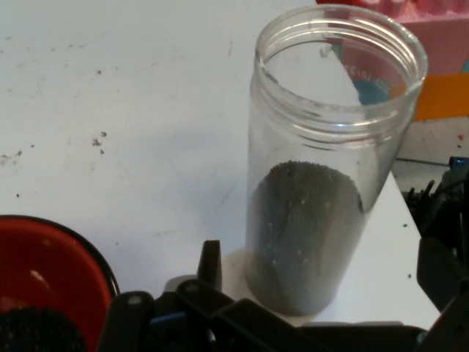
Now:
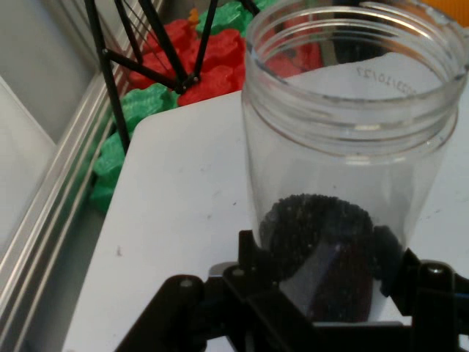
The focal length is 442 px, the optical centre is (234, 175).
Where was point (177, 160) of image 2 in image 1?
out of view
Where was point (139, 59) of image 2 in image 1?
out of view
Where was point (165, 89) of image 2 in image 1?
out of view
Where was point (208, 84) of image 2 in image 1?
out of view
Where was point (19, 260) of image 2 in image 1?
out of view
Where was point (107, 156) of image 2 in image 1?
out of view
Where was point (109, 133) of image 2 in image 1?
out of view
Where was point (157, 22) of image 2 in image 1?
out of view
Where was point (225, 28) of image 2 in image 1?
out of view
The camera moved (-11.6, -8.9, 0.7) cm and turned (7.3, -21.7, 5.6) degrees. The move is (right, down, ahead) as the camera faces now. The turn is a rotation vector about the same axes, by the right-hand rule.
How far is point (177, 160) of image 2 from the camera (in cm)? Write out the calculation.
In image 1: out of view, so can't triangulate
Depth by eye ≈ 66.5 cm
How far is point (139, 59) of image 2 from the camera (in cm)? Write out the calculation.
In image 1: out of view, so can't triangulate
Depth by eye ≈ 104.9 cm
